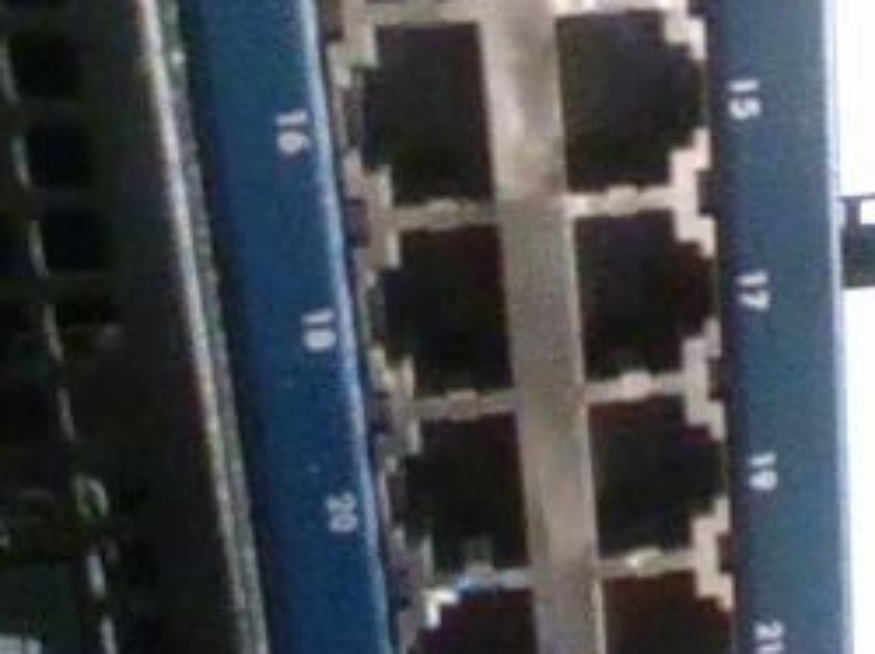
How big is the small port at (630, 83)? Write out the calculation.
True size ≈ 1.2 cm
Opposite edges: (626, 16), (638, 184)
Size in pixels = sqrt((638 - 626)^2 + (184 - 16)^2) = 168 px
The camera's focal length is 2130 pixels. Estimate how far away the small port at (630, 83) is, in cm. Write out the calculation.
Distance from the camera = focal length * true size / size in pixels = 2130 * 1.2 / 168 = 15.2 cm
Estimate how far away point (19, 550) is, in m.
0.144
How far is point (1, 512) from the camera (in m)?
0.143
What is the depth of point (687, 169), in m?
0.153
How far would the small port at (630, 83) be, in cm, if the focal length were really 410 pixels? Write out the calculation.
Distance from the camera = focal length * true size / size in pixels = 410 * 1.2 / 168 = 2.9 cm
